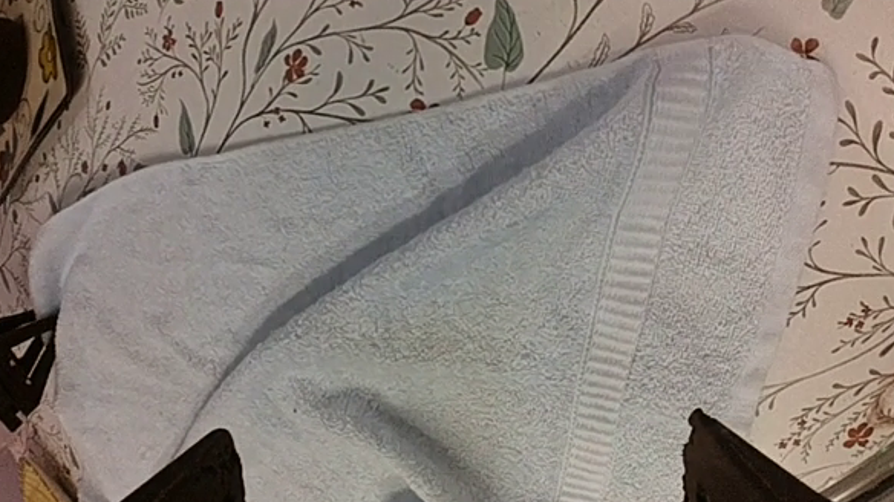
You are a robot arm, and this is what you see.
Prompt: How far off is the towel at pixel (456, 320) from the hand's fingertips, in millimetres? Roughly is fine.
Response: Approximately 139 mm

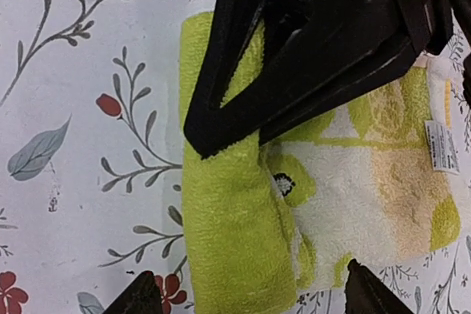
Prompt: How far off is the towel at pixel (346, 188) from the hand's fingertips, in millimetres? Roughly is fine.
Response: Approximately 68 mm

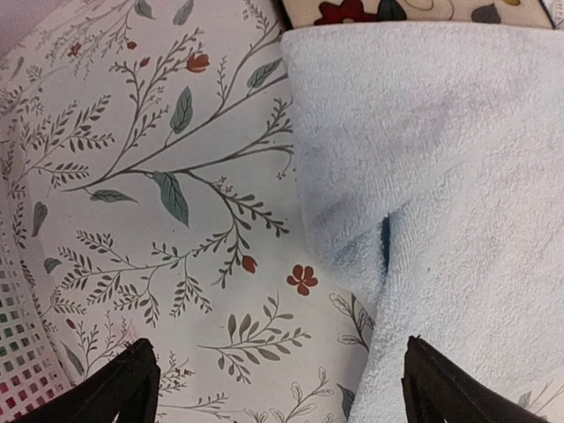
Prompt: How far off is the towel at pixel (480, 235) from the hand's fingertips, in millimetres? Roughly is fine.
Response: Approximately 139 mm

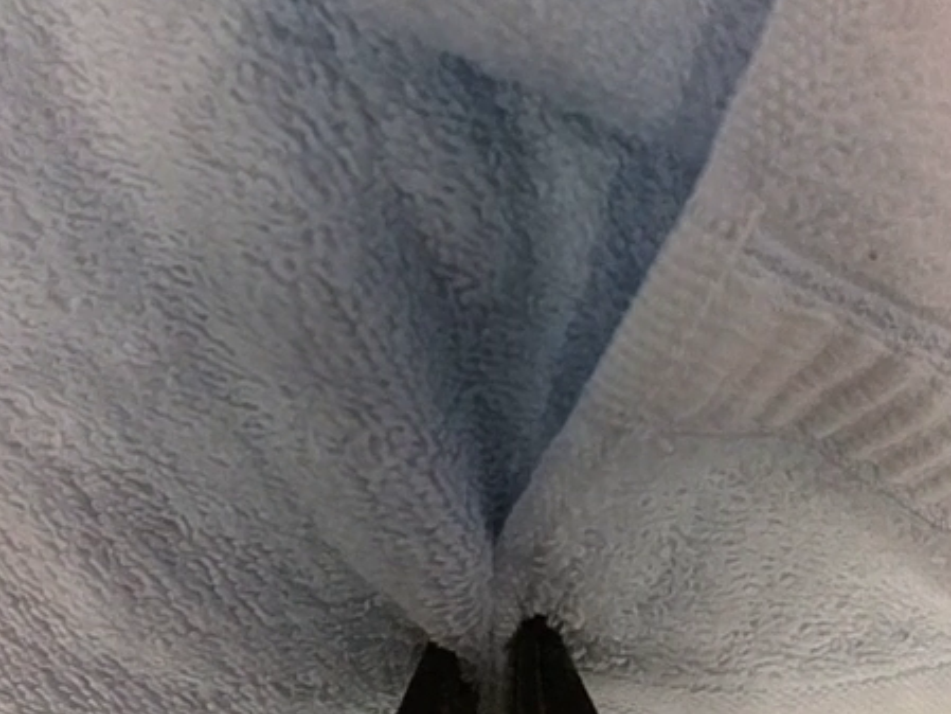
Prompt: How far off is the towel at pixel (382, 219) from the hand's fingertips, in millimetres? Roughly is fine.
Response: Approximately 63 mm

